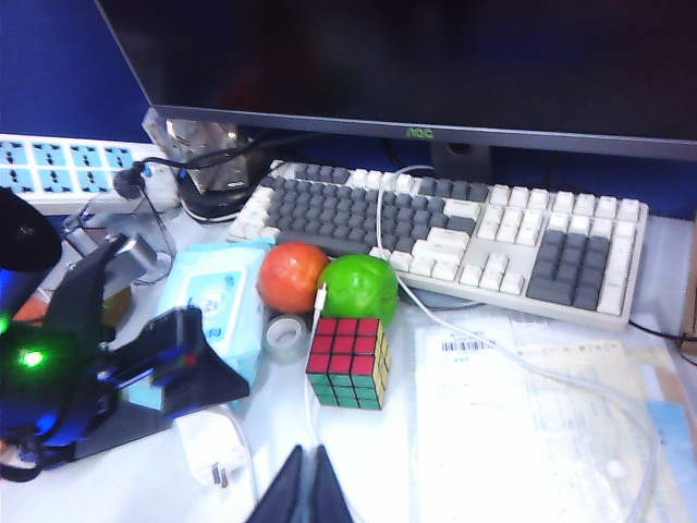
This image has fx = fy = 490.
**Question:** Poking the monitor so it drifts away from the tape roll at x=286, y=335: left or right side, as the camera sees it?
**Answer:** left

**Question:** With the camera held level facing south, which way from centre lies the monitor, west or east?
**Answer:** west

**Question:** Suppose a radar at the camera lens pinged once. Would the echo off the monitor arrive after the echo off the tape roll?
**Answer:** no

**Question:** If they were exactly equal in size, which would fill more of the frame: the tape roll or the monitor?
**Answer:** the monitor

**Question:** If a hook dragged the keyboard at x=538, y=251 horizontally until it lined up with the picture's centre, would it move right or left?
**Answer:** left

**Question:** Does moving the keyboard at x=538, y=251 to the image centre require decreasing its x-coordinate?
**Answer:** yes

